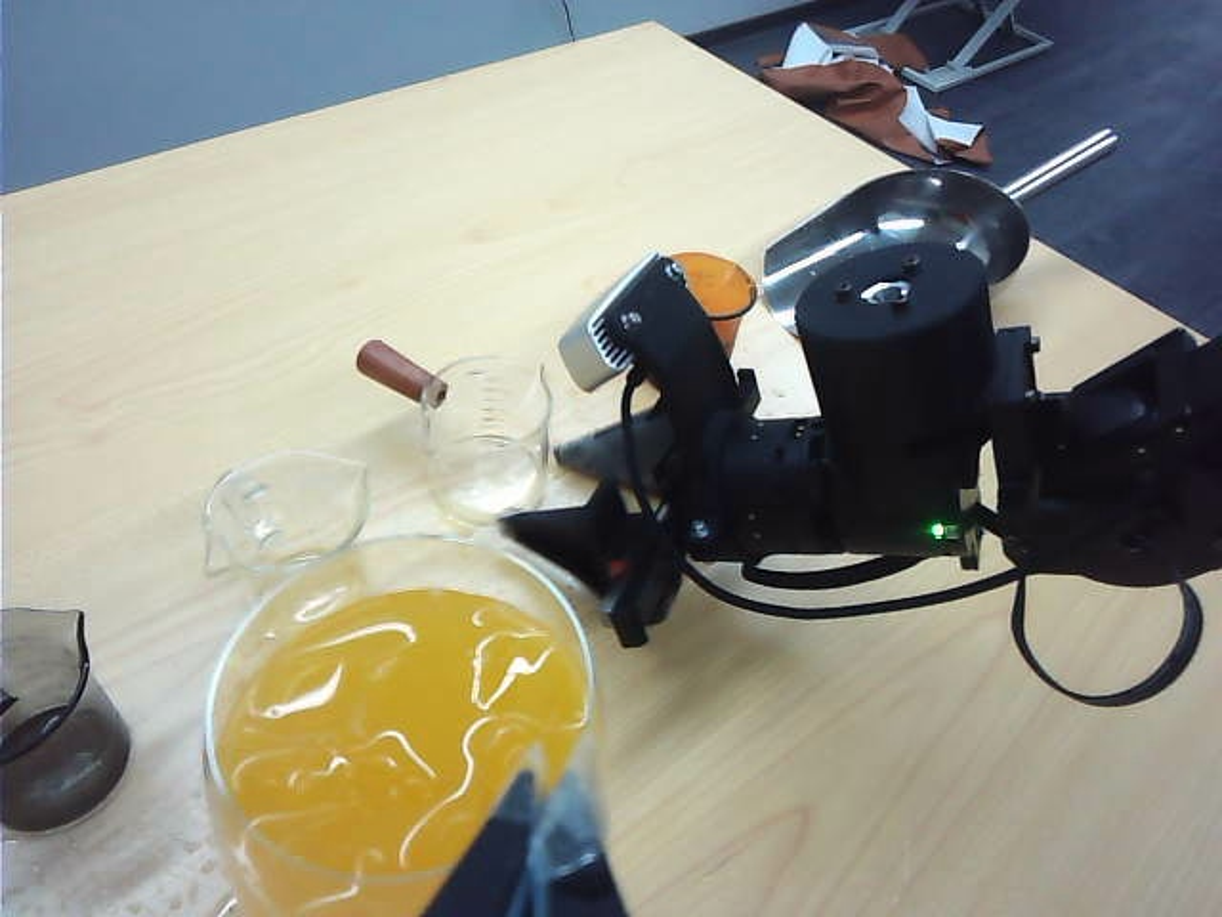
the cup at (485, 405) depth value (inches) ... 18.6
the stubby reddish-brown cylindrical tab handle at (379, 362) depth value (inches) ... 16.6
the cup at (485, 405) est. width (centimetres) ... 6.2
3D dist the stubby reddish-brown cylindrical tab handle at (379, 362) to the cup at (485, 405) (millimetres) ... 69
